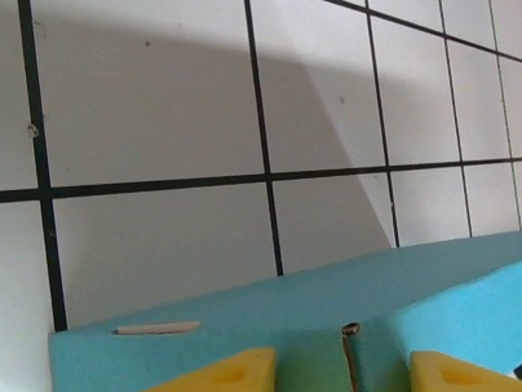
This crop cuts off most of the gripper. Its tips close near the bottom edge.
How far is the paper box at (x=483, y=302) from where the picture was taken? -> 0.122 meters
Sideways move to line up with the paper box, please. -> 0.034 meters right
